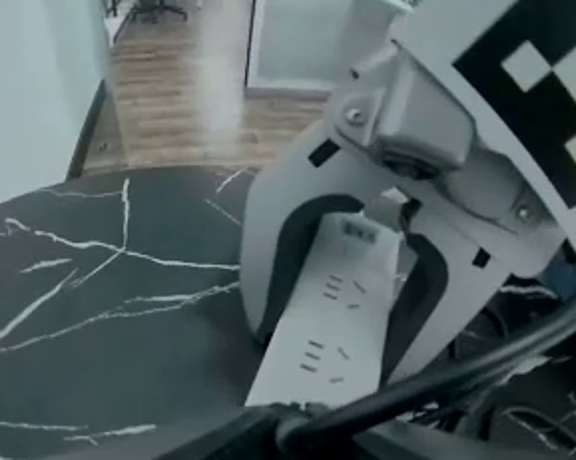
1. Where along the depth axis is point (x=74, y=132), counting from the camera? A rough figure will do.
47 in.
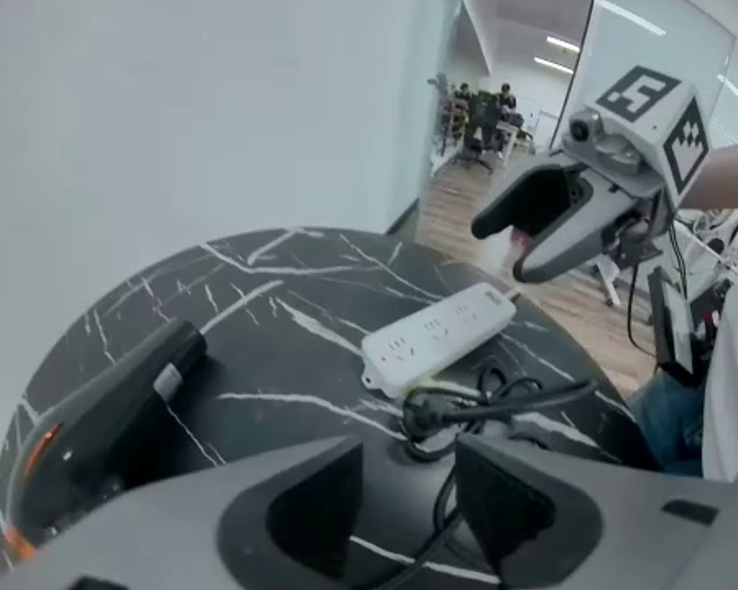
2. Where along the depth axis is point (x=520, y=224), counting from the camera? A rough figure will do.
8 in.
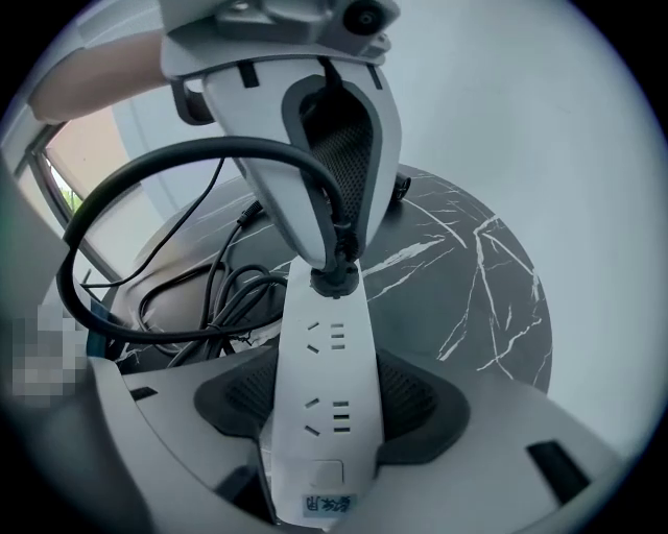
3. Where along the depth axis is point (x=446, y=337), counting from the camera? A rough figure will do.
4 in.
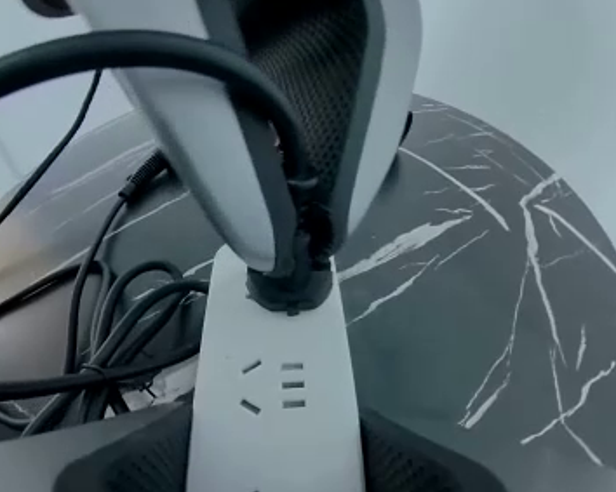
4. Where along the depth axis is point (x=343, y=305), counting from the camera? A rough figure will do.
5 in.
